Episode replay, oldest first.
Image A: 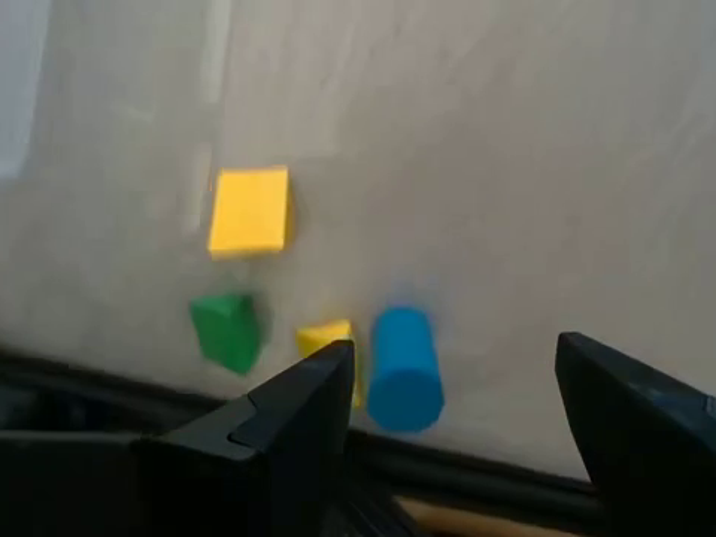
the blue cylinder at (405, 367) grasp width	1.0 in.
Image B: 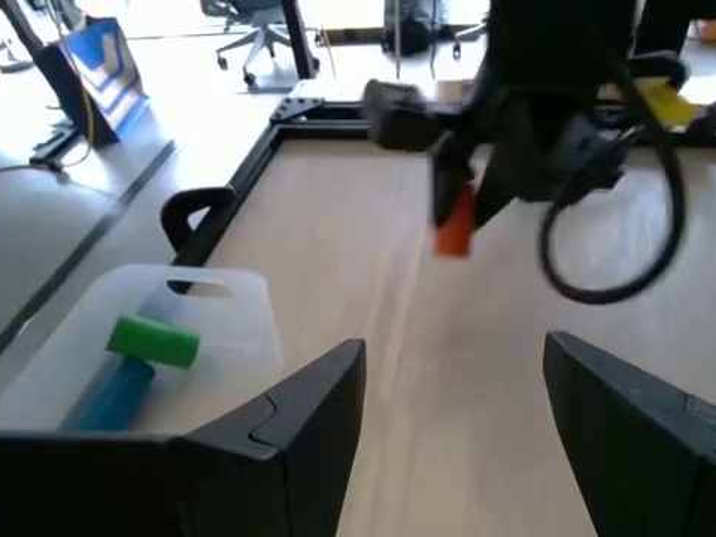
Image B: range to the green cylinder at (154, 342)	14.3 in.
